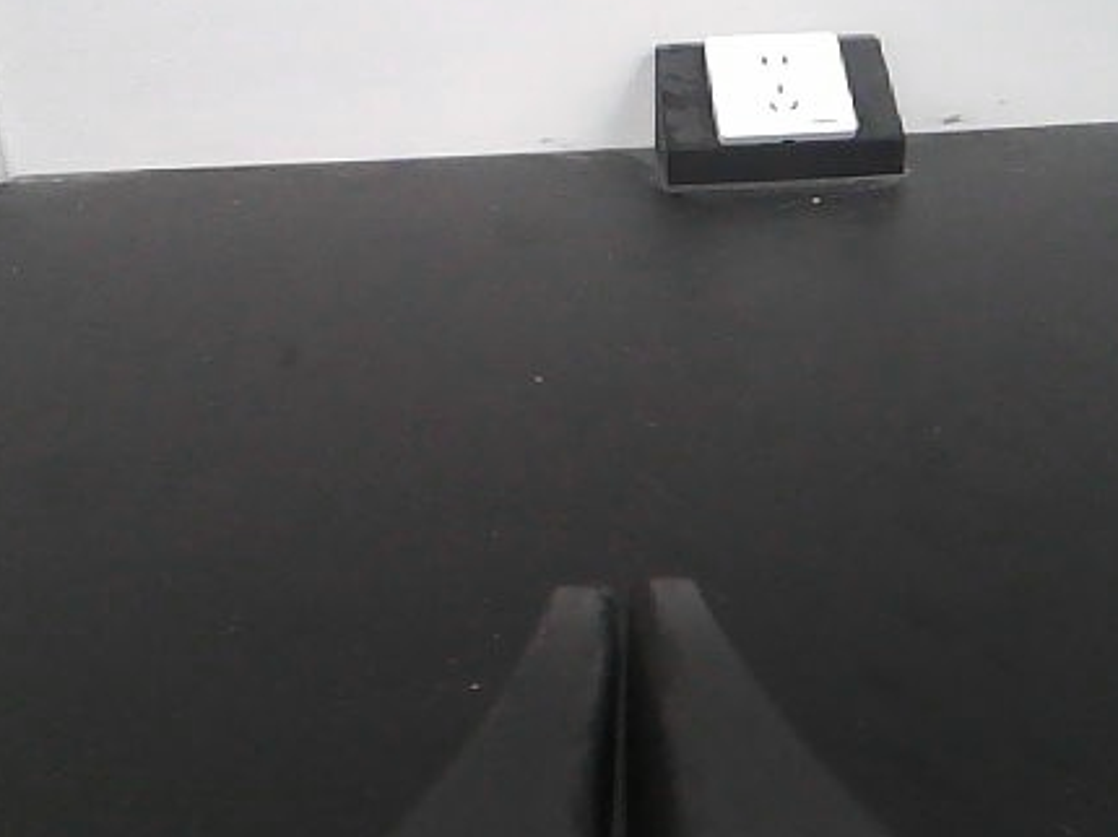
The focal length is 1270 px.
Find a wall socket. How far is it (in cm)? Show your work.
Location: (781, 87)
Endpoints: (711, 91), (848, 83)
Span in the image = √((848 − 711)² + (91 − 83)²) = 137 px
Physical span ≈ 8.8 cm
Depth = focal length × physical span / span in the image = 1270 × 8.8 / 137 = 81.6 cm
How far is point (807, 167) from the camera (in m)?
0.79
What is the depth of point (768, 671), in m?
0.35
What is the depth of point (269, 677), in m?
0.36
